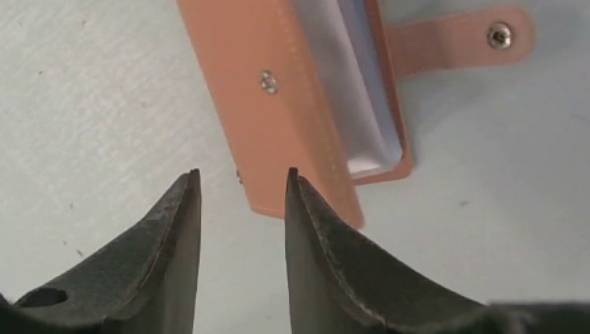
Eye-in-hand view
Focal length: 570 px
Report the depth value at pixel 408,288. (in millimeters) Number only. 80
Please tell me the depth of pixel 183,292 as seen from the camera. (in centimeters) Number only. 10.0
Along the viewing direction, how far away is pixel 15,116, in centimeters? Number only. 26.1
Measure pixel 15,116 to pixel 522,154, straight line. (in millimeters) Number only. 230
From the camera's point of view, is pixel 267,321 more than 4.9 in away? Yes.
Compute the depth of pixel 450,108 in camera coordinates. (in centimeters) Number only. 23.9
